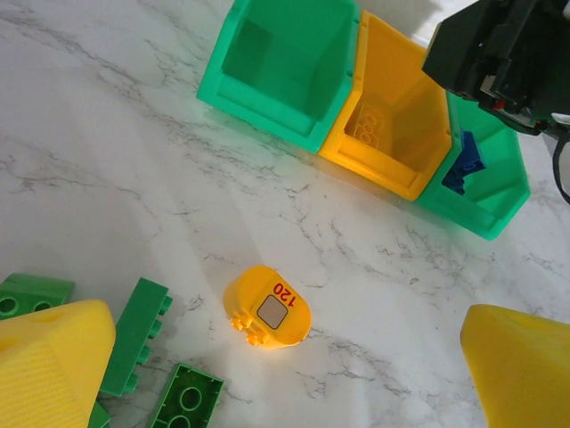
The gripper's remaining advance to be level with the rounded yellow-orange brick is 110 millimetres.
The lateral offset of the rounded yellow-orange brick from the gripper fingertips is 14 millimetres left.
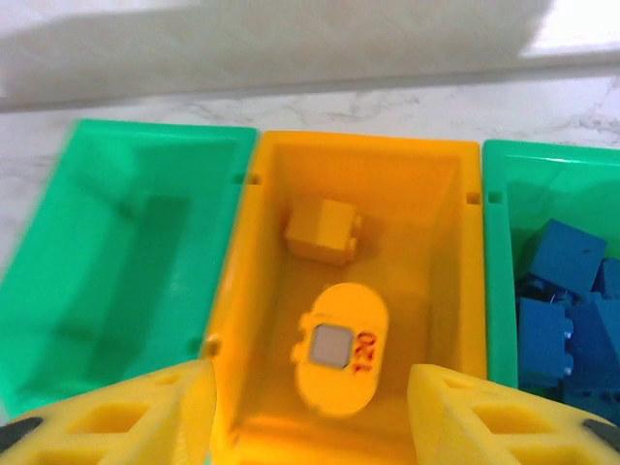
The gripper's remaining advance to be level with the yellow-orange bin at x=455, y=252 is 102 millimetres.
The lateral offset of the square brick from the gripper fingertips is 7 millimetres right.
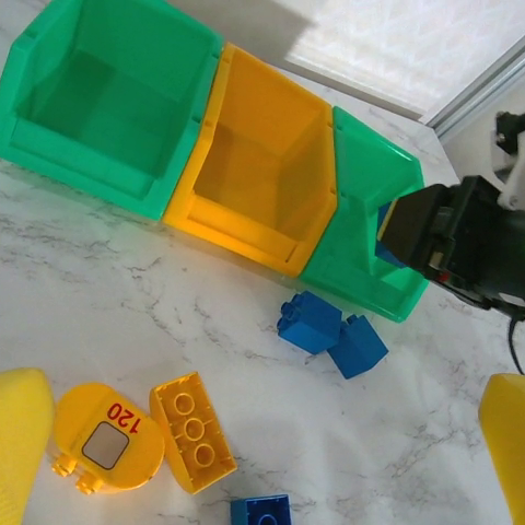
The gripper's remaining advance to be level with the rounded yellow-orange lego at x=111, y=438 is 77 millimetres.
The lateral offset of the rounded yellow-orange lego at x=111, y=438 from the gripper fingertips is 81 millimetres left.
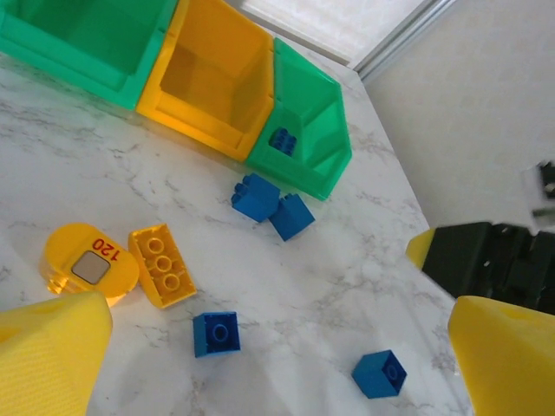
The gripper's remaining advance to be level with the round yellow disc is 107 millimetres.
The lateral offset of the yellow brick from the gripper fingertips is 97 millimetres left.
